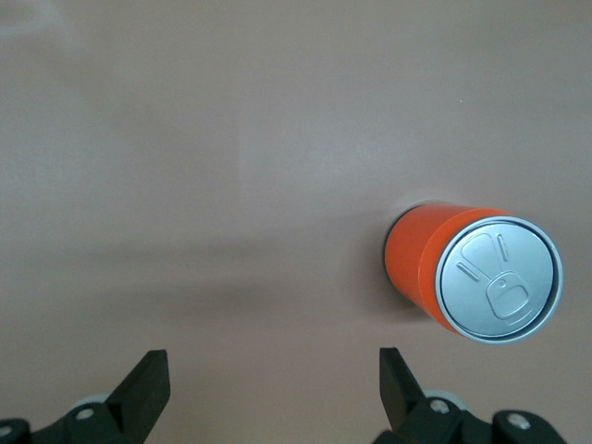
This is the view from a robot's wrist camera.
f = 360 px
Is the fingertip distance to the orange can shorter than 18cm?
no
